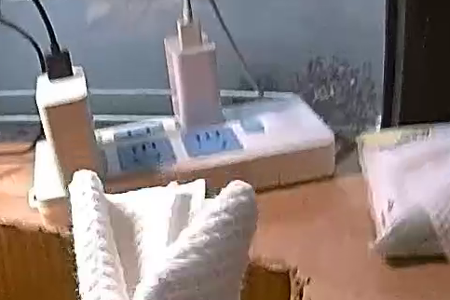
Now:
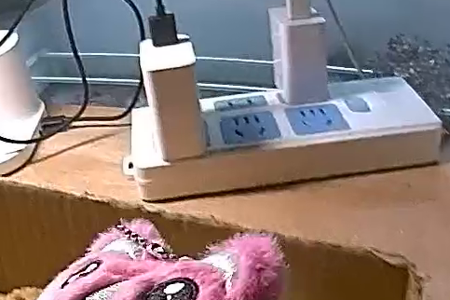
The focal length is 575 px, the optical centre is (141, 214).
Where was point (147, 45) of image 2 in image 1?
[43, 81]
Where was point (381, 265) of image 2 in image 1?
[263, 271]
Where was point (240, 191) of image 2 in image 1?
hidden
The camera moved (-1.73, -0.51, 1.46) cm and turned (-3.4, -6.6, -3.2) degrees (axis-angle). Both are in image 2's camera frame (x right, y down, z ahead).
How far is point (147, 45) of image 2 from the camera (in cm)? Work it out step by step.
Match in image 1: (43, 81)
Lens distortion: too large to triangulate
Depth ≈ 31.7 cm
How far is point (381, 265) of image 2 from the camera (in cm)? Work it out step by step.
Match in image 1: (263, 271)
Lens distortion: too large to triangulate
Depth ≈ 17.7 cm
